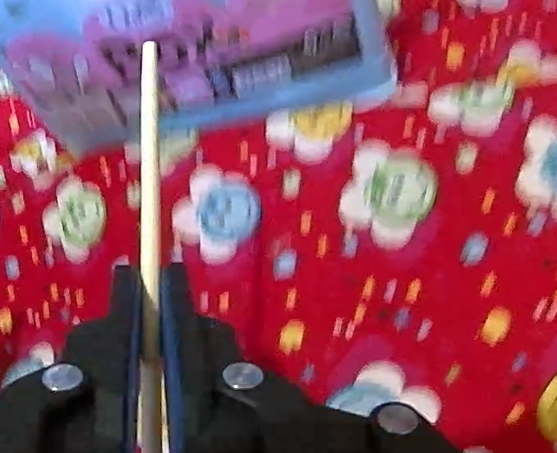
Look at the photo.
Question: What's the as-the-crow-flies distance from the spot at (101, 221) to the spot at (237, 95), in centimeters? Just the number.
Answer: 8.9

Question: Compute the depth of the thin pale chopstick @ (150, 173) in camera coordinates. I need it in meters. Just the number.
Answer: 0.128

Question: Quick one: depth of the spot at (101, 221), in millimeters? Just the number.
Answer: 230

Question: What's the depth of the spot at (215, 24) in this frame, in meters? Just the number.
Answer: 0.195

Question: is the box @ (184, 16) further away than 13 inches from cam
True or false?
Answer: False

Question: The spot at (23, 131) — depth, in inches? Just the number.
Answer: 12.6

